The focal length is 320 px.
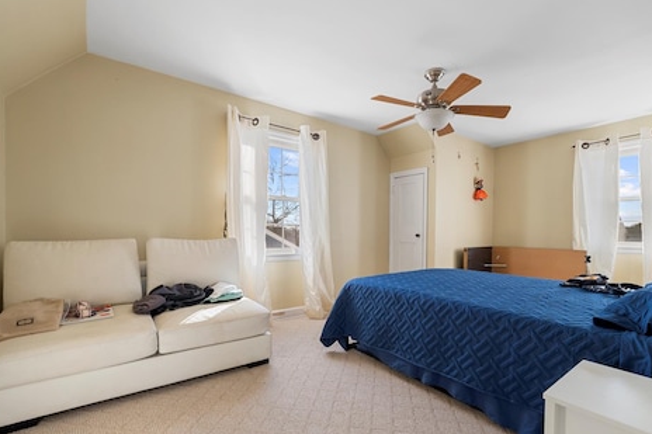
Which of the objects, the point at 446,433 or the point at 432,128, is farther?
the point at 432,128

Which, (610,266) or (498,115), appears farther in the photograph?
(610,266)

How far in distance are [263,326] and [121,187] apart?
1.80 metres

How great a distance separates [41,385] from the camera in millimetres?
1738

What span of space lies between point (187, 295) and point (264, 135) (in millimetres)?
1881

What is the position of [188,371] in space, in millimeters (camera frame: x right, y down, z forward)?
(-909, 1051, 2144)

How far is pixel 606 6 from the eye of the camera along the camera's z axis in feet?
6.41

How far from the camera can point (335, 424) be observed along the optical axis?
1685 millimetres

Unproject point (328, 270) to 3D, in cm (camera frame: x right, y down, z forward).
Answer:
(5, 70, 403)

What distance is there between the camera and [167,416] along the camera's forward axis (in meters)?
1.80

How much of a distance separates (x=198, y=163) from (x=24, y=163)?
1264 mm

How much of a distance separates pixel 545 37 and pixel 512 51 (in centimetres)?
23

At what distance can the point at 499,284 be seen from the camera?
2384 millimetres

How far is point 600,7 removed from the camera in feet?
6.46

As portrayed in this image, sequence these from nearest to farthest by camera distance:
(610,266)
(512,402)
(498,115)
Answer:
(512,402), (498,115), (610,266)

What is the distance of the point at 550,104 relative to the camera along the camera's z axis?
341cm

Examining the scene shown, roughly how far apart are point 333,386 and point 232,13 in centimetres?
257

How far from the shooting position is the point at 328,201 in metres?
4.15

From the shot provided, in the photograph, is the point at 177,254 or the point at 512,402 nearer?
the point at 512,402

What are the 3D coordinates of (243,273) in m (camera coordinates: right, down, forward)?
(-0.85, 0.62, 3.43)

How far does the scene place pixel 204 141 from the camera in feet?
11.2

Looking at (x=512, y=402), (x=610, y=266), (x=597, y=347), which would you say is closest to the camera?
(x=597, y=347)

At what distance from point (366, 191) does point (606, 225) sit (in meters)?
3.05
